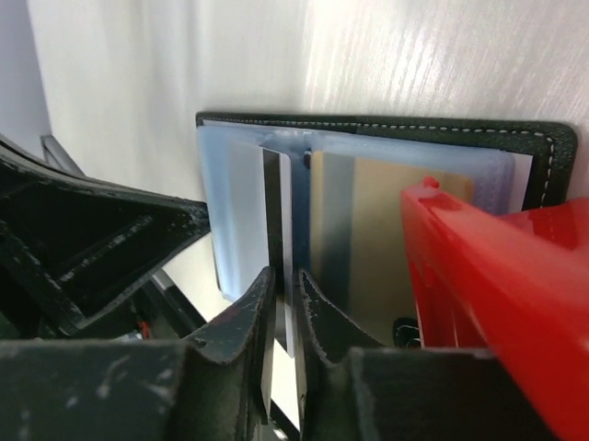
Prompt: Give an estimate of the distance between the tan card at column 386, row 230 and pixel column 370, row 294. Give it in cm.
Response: 2.3 centimetres

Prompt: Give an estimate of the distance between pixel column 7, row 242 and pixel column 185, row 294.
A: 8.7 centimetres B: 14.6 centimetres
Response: B

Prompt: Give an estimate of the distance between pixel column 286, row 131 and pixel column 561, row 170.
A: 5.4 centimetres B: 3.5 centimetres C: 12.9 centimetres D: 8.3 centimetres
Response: D

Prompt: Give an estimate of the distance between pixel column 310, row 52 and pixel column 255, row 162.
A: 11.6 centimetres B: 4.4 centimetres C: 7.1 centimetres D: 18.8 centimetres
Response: B

